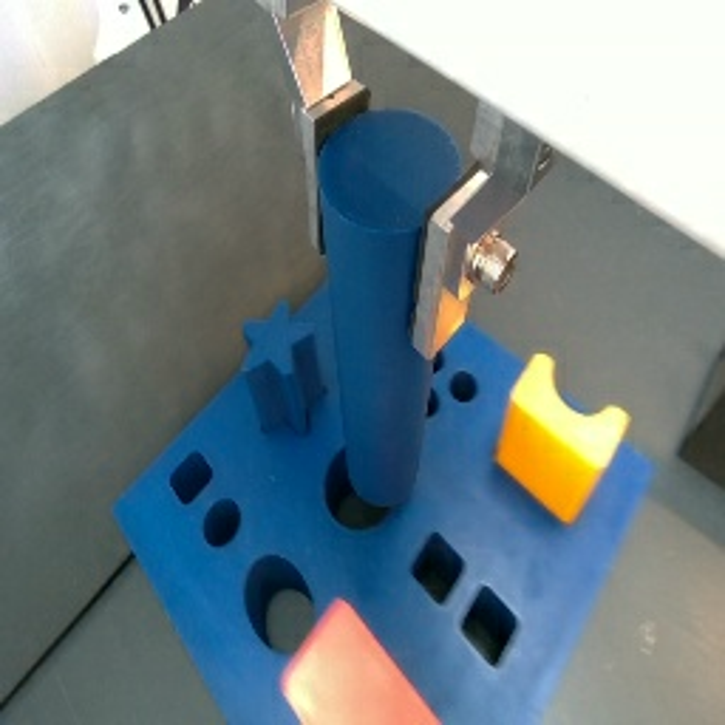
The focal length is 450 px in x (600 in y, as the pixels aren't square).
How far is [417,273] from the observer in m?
0.127

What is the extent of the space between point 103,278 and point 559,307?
35.2 centimetres

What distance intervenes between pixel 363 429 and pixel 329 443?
0.310 feet

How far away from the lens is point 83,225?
0.943 ft

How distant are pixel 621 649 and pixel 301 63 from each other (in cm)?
28.6

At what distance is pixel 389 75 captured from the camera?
1.328ft

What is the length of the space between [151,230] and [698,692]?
1.299ft

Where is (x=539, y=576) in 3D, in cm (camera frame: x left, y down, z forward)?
(-9.7, 8.3, 23.0)

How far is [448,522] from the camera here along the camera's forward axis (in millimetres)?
247

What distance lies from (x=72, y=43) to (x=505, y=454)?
807 mm

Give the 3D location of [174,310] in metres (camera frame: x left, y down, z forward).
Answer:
(0.128, -0.030, 0.316)

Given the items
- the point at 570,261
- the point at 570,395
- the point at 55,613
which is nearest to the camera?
the point at 55,613

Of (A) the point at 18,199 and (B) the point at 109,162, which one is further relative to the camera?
(B) the point at 109,162

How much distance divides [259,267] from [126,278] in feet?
0.310

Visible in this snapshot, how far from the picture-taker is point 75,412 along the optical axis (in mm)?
284

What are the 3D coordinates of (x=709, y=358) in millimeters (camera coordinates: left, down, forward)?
(-276, -4, 341)

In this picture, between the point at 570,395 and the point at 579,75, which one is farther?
the point at 570,395

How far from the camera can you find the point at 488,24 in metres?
0.074

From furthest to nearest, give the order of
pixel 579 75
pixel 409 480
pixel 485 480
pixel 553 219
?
1. pixel 553 219
2. pixel 485 480
3. pixel 409 480
4. pixel 579 75

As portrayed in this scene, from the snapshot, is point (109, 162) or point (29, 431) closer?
point (29, 431)

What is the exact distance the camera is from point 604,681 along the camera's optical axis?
0.819 feet

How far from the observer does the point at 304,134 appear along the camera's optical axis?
0.136 m

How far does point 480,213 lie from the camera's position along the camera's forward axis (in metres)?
0.110
